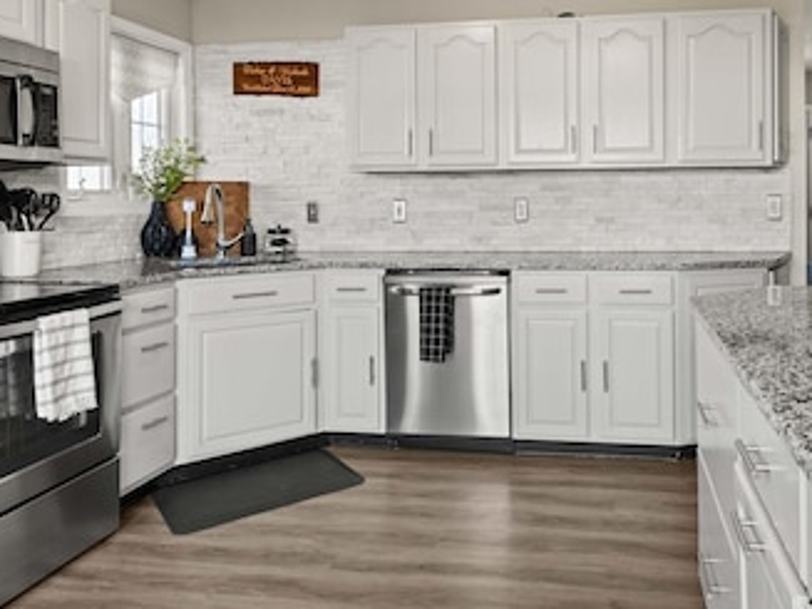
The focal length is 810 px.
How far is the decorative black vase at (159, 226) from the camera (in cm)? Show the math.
Endpoints: (159, 201), (159, 258)
Physical size ≈ 30.1 cm
Size in pixels = 258 - 201 = 57 px
Depth = focal length · physical size / size in pixels = 810 · 30.1 / 57 = 427.7 cm
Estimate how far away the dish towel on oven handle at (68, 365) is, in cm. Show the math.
Endpoints: (59, 312), (67, 420)
Physical size ≈ 35.1 cm
Size in pixels = √((67 - 59)² + (420 - 312)²) = 108 px
Depth = focal length · physical size / size in pixels = 810 · 35.1 / 108 = 263.2 cm
